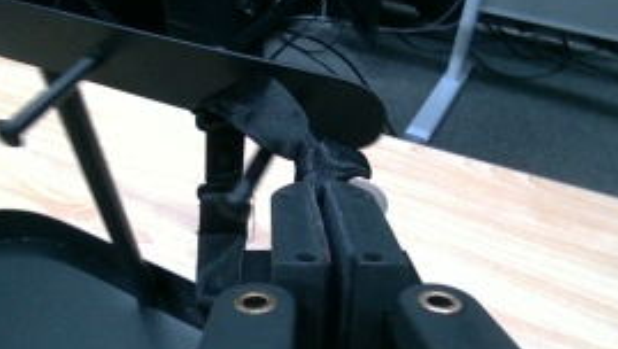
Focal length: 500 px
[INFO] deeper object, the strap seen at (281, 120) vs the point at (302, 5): The point at (302, 5).
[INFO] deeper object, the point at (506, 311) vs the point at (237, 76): The point at (506, 311).
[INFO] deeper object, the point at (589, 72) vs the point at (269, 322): The point at (589, 72).
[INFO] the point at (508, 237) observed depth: 34.1 centimeters.
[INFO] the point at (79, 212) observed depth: 35.3 centimeters.
